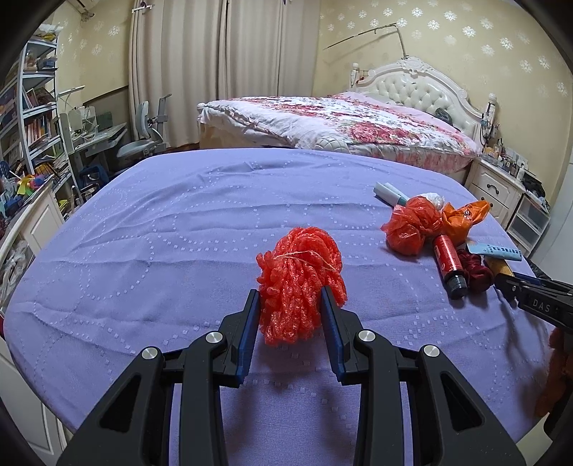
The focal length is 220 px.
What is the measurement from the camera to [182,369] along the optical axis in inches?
2.39

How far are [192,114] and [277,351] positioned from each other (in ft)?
9.198

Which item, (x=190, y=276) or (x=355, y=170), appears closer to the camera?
(x=190, y=276)

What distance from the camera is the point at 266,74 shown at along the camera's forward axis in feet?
7.304

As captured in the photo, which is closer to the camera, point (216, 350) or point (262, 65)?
point (216, 350)

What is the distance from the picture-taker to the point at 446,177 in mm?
405

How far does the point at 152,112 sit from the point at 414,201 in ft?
8.932

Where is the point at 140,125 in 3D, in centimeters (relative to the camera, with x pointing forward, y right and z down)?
(140.6, -131.8, -101.4)

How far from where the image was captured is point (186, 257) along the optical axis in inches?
7.23

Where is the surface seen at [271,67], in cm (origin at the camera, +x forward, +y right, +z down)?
(218.4, -23.7, -223.4)

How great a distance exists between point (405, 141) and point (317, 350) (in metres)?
0.867

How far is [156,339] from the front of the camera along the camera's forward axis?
12.3 centimetres

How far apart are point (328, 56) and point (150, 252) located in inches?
141.48

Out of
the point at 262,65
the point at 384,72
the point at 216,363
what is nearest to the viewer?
the point at 216,363

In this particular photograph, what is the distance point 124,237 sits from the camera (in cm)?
20.0

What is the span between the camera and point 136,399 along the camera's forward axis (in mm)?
40

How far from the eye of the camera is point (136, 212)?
23.7 cm

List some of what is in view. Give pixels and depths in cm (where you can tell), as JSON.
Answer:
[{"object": "bed", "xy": [333, 122], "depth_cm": 63.1}, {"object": "desk", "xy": [91, 143]}, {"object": "red net bag", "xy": [299, 283]}, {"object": "purple table", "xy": [179, 229], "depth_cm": 21.4}]
